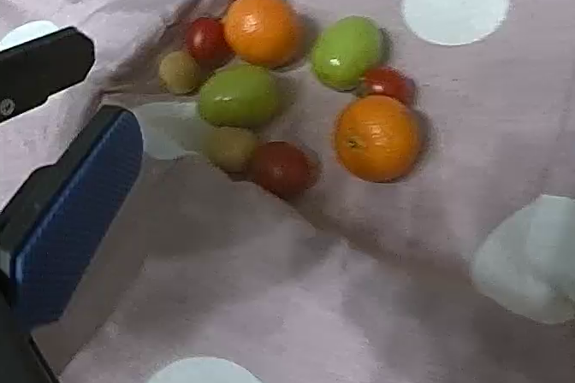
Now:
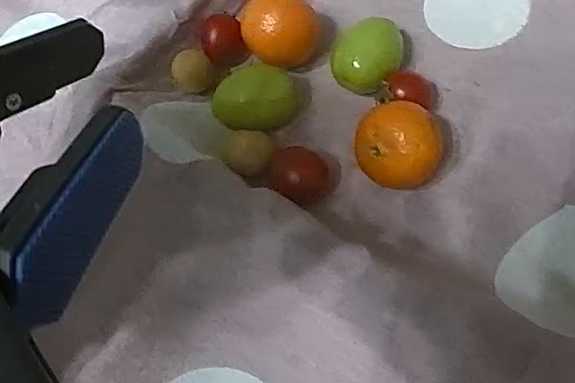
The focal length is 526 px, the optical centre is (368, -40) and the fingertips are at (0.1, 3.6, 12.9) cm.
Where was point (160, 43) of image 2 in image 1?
[148, 47]
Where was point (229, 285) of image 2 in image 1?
[216, 279]
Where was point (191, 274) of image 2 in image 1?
[178, 269]
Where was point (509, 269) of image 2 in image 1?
[487, 259]
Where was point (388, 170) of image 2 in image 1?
[365, 162]
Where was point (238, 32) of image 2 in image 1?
[222, 34]
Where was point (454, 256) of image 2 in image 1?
[434, 247]
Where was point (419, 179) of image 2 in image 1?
[397, 172]
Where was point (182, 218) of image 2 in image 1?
[174, 215]
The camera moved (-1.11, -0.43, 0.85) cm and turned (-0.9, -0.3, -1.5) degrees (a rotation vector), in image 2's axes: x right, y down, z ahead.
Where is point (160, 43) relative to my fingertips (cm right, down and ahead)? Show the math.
In image 1: (148, 47)
Lens distortion: too large to triangulate
Estimated depth ≈ 29.5 cm
Right of the camera ≈ -12.4 cm
Down from the camera ≈ 5.0 cm
From the fingertips = (right, down, depth) - fingertips = (-12.4, 5.0, 29.5) - (0.1, 3.6, 12.9) = (-12.5, 1.4, 16.6) cm
Between the fingers? no
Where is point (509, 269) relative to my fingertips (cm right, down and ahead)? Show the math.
In image 1: (487, 259)
Lens distortion: too large to triangulate
Estimated depth ≈ 20.2 cm
Right of the camera ≈ 6.4 cm
Down from the camera ≈ 14.0 cm
From the fingertips = (right, down, depth) - fingertips = (6.4, 14.0, 20.2) - (0.1, 3.6, 12.9) = (6.3, 10.4, 7.3) cm
Between the fingers? no
